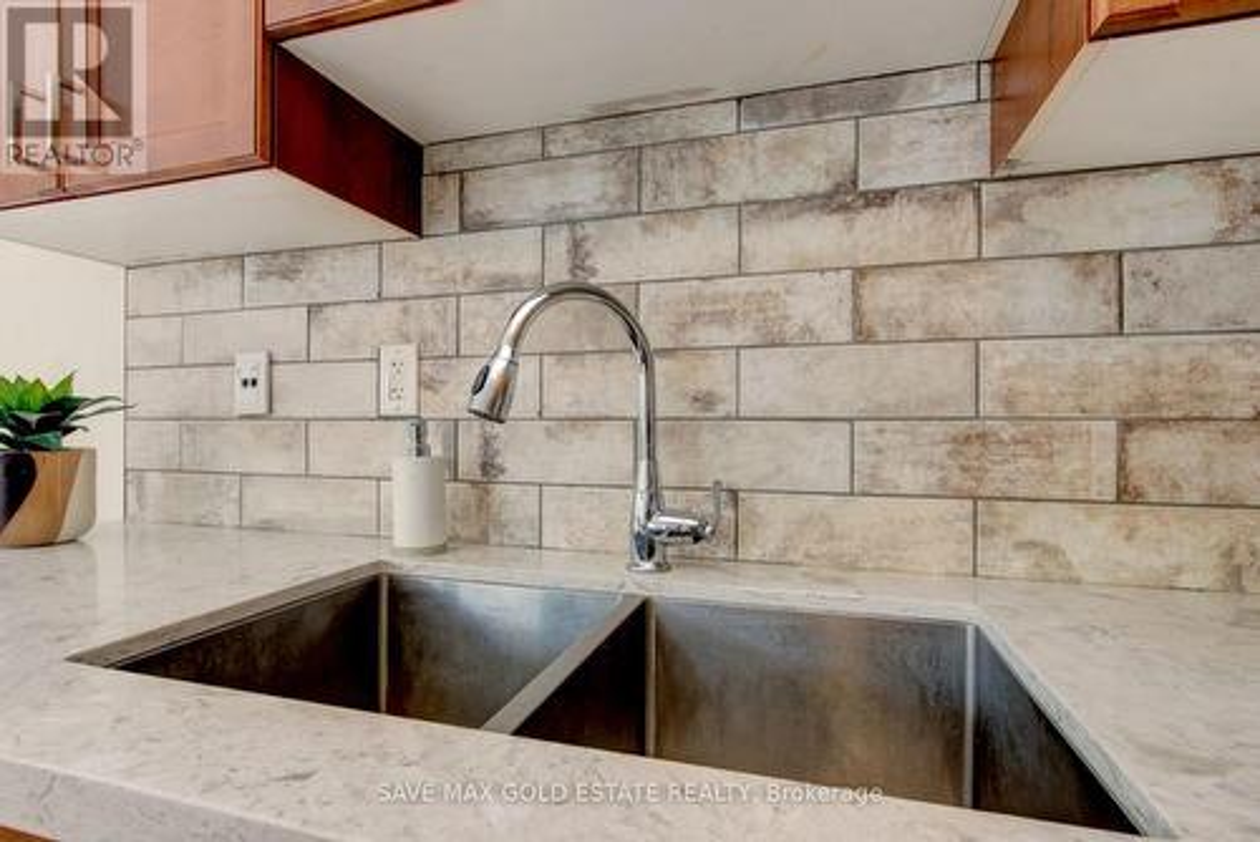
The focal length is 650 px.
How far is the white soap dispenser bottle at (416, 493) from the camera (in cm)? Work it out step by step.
Edges: (419, 419), (418, 552)
True size: about 20.6 cm
Size in the image = sqrt((419 - 418)^2 + (552 - 419)^2) = 133 px
Depth = focal length * true size / size in the image = 650 * 20.6 / 133 = 100.7 cm
